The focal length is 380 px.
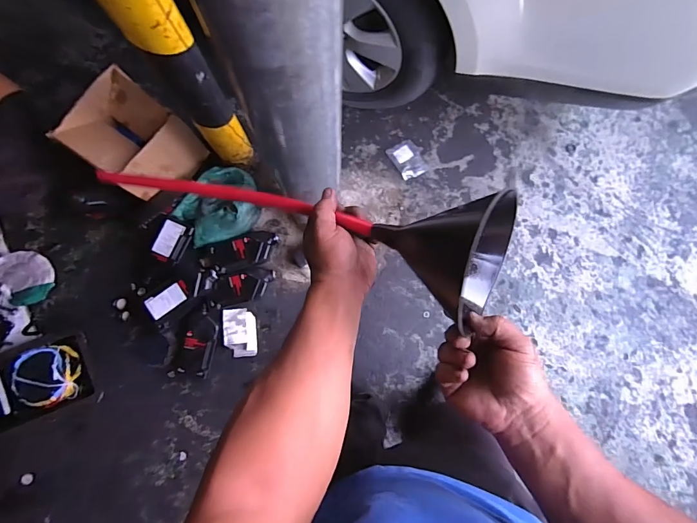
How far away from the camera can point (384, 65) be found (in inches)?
43.80

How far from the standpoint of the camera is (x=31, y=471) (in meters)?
1.25

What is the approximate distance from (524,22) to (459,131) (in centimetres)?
47.6

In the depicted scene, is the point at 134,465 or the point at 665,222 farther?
the point at 665,222

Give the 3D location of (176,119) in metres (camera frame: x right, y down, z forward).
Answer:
(-0.491, -0.405, 1.090)

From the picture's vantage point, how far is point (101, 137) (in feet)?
3.67

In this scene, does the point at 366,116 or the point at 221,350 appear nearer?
the point at 221,350

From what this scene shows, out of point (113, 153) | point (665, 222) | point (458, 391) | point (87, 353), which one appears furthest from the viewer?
point (665, 222)

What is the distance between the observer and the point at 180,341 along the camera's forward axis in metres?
1.26

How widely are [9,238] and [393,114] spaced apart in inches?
57.41

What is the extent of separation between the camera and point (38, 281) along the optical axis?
1.30 m

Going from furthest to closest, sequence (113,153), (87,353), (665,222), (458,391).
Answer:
(665,222) > (87,353) > (113,153) > (458,391)

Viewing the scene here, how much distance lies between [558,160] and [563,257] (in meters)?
0.36

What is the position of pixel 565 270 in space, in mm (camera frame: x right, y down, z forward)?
(766, 31, 1348)

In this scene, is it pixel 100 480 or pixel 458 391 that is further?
pixel 100 480

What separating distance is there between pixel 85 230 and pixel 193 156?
45.3 centimetres

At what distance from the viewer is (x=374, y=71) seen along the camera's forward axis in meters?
1.17

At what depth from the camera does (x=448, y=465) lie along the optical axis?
1051mm

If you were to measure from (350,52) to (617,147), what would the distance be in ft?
3.41

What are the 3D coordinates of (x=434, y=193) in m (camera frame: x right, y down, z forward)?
(0.313, -0.247, 1.390)

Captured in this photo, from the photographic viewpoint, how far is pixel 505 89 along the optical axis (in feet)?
4.66

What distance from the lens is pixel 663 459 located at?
124.3cm

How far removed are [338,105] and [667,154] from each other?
1.43 meters
